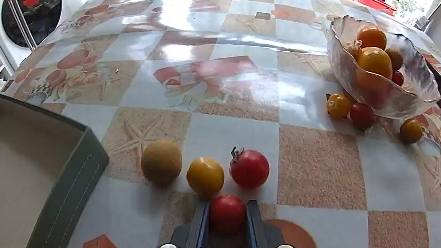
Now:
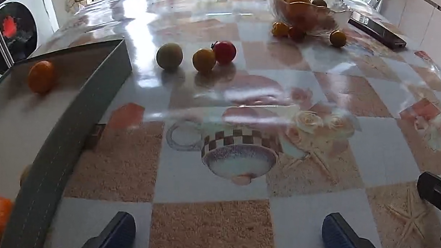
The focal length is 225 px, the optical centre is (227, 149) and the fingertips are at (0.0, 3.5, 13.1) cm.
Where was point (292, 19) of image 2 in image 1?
[360, 91]
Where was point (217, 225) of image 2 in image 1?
out of view
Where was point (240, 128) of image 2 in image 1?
out of view
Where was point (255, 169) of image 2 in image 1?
out of view
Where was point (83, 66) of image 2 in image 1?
[53, 136]
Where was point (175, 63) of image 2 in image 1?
[168, 179]
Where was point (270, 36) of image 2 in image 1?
[323, 116]
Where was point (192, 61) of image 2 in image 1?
[190, 182]
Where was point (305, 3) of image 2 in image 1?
[387, 77]
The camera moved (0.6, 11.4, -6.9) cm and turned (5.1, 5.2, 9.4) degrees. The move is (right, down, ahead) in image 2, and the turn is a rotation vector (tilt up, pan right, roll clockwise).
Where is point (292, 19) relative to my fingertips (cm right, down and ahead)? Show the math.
Match in image 1: (360, 91)
Lens distortion: too large to triangulate
Estimated depth ≈ 24.0 cm
Right of the camera ≈ 8.1 cm
Down from the camera ≈ -16.3 cm
From the fingertips = (right, down, depth) - fingertips = (8.1, -16.3, 24.0) - (0.0, 3.5, 13.1) = (8.1, -19.8, 10.9) cm
Between the fingers? no
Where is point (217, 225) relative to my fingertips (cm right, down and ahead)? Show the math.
Match in image 1: out of view, so can't triangulate
Estimated depth ≈ 11.3 cm
Right of the camera ≈ -0.5 cm
Down from the camera ≈ 4.0 cm
From the fingertips = (right, down, depth) - fingertips = (-0.5, 4.0, 11.3) - (0.0, 3.5, 13.1) = (-0.5, 0.5, -1.8) cm
Between the fingers? yes
